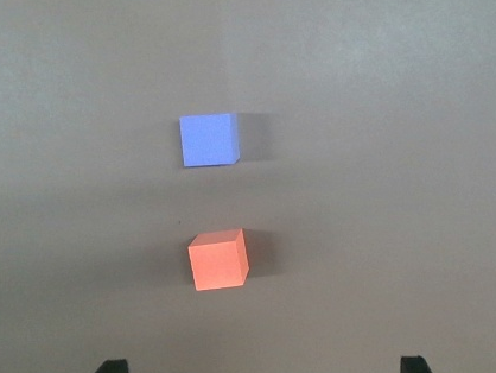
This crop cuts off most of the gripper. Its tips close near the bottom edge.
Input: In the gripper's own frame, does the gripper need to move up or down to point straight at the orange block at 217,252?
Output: down
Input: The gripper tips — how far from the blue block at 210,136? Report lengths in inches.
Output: 16.4 inches
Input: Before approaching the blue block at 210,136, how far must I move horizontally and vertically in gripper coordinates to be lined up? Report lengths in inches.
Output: left 3.4 inches; up 3.5 inches
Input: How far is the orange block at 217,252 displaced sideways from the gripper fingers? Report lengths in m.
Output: left 0.083 meters
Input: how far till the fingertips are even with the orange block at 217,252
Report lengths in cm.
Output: 40.9 centimeters
